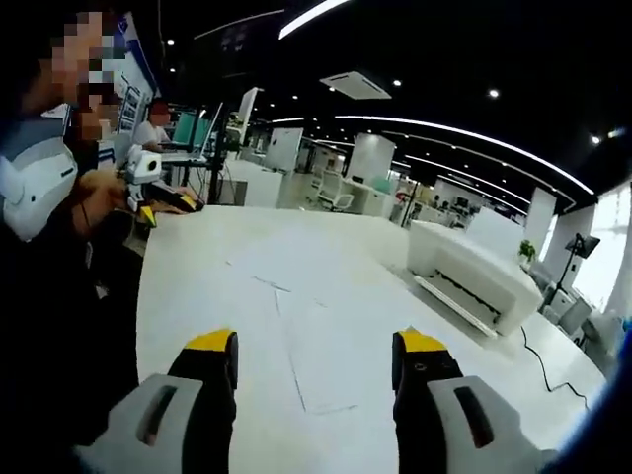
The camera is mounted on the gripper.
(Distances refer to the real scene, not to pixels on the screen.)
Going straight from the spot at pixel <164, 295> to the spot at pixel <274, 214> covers 525 millimeters.
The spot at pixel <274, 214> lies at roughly 732 millimeters from the camera.
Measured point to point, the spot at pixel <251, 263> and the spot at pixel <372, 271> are 297 millimeters apart.
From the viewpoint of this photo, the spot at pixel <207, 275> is 325 millimeters away.
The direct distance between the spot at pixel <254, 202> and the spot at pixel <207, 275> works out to 1957 millimeters.
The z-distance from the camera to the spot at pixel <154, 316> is 203 millimeters.
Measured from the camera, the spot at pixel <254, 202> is 2166 millimeters away.
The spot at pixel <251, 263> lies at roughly 402 millimeters from the camera.
